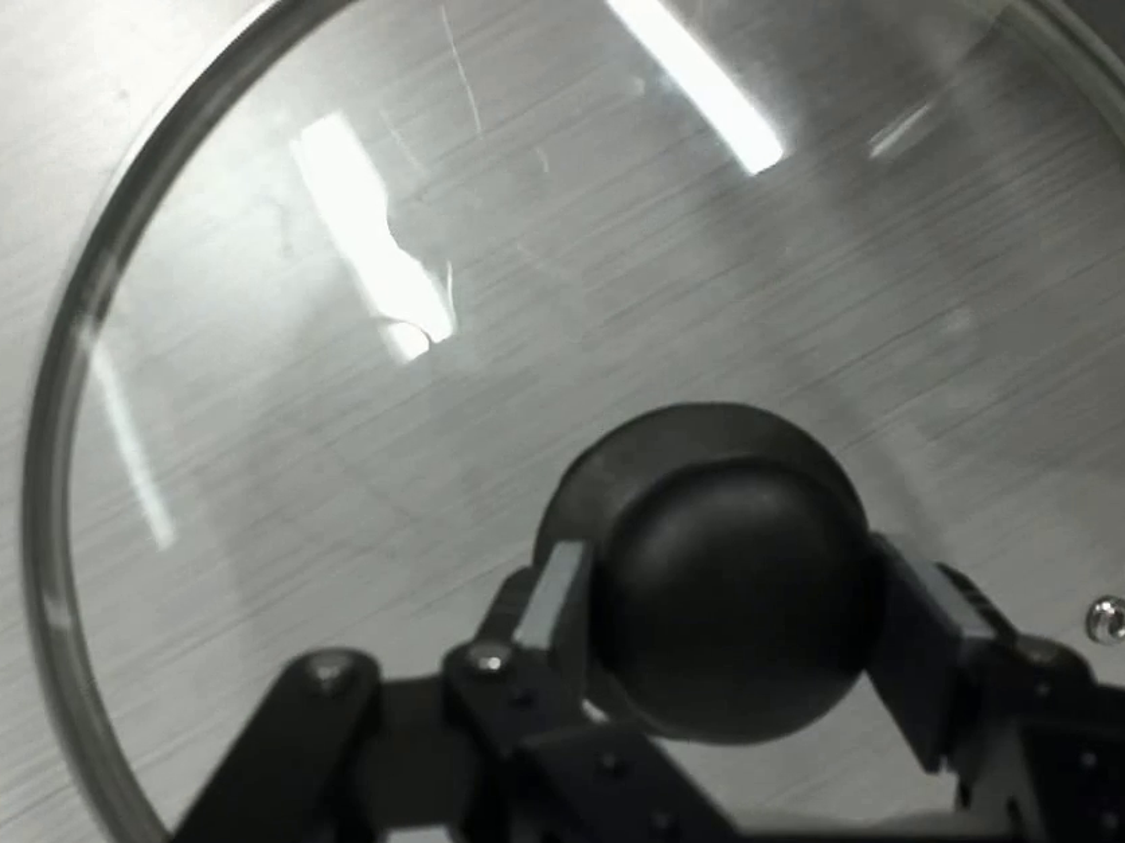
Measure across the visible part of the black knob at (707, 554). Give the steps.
Real size ≈ 5.6 cm
Opposite edges: (652, 413), (778, 736)
Size in the image = √((778 - 652)² + (736 - 413)²) = 347 px
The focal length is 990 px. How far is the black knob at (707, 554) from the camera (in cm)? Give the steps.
Depth = focal length × real size / size in the image = 990 × 5.6 / 347 = 16.0 cm
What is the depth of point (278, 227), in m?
0.265
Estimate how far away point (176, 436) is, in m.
0.268
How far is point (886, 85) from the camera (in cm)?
26.6
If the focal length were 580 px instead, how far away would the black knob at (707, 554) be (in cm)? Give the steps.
Depth = focal length × real size / size in the image = 580 × 5.6 / 347 = 9.4 cm
